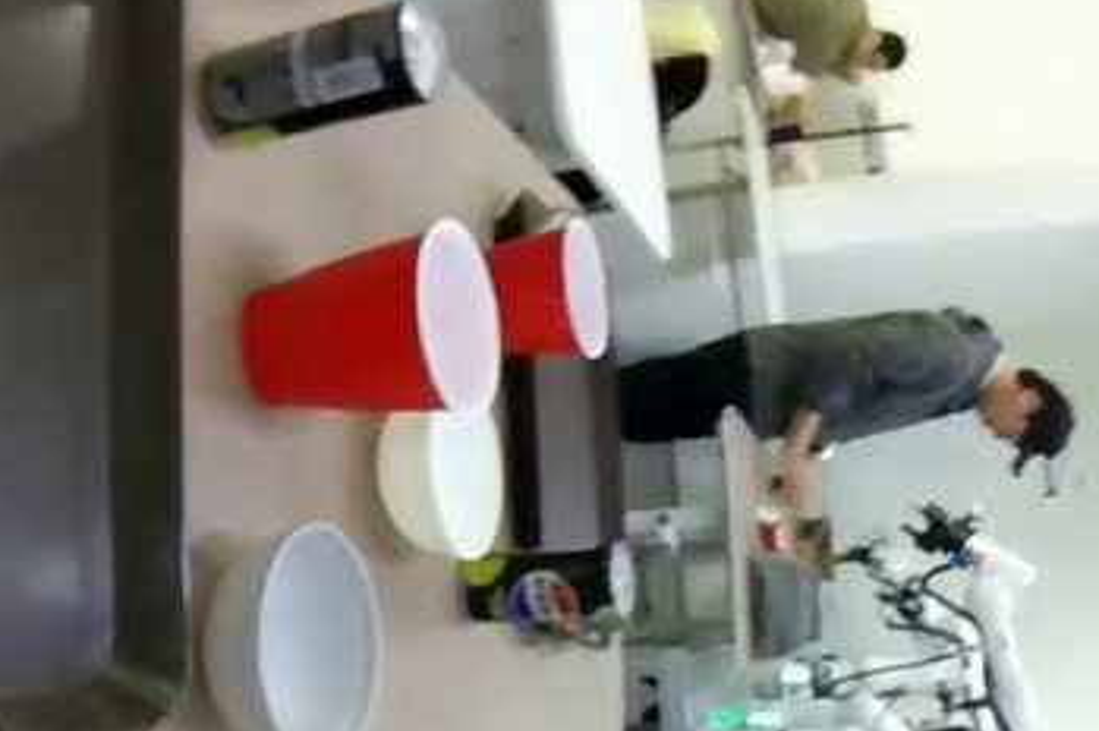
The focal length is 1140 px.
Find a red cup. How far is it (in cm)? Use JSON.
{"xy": [385, 329], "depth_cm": 51.0}
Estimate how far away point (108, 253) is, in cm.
45.1
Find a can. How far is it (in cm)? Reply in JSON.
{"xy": [373, 61], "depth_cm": 49.2}
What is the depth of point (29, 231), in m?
0.41
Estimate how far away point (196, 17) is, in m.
0.52
